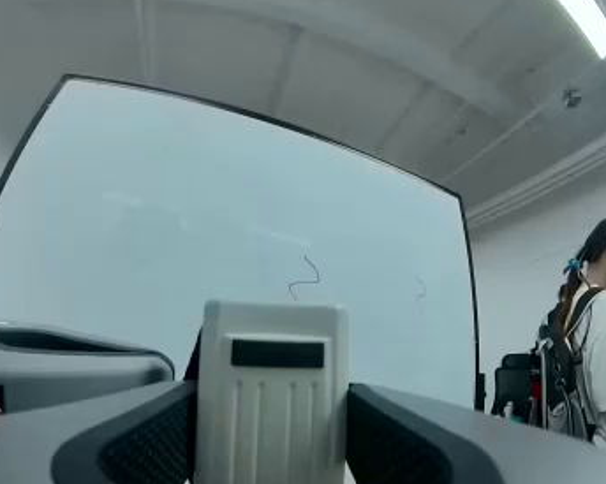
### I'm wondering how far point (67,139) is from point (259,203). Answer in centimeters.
About 47.9 centimeters apart.

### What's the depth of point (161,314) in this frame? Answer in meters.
The camera is 0.428 meters from point (161,314).

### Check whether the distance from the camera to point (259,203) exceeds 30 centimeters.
Yep.

